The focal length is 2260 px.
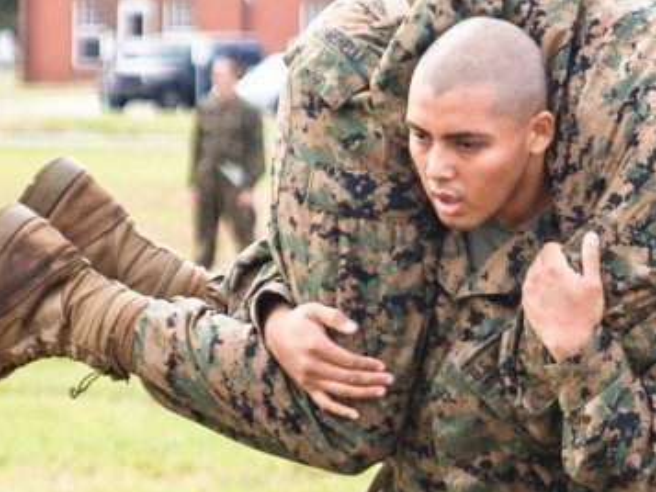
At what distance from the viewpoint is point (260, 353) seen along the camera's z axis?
500cm

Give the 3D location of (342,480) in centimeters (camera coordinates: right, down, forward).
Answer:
(6, 93, 900)

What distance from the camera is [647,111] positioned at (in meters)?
4.52

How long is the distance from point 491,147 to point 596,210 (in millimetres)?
289

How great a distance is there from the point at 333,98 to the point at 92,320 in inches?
36.8

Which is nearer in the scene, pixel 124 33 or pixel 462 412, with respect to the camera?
pixel 462 412

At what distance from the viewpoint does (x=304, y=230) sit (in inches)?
193

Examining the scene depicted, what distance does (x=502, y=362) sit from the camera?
4.70m

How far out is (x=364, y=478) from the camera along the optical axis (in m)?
9.32

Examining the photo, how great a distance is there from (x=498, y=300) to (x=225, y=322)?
674 mm

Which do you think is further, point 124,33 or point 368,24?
point 124,33

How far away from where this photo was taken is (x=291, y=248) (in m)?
4.97

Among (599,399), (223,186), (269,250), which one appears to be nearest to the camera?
(599,399)

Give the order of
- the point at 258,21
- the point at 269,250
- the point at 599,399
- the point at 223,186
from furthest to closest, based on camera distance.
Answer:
1. the point at 258,21
2. the point at 223,186
3. the point at 269,250
4. the point at 599,399

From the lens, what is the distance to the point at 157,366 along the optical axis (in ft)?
16.9

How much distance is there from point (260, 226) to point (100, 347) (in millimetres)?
16673

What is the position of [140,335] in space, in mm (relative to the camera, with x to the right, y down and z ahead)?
(-430, 205, 5205)

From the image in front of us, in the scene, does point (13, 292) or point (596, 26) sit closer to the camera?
point (596, 26)

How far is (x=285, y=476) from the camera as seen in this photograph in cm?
900

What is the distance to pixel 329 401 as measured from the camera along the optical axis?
4.88m

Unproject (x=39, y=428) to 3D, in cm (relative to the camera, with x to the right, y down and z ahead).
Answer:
(-129, 82, 1016)

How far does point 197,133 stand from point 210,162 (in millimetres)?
400

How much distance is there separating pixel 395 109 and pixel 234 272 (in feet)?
2.82
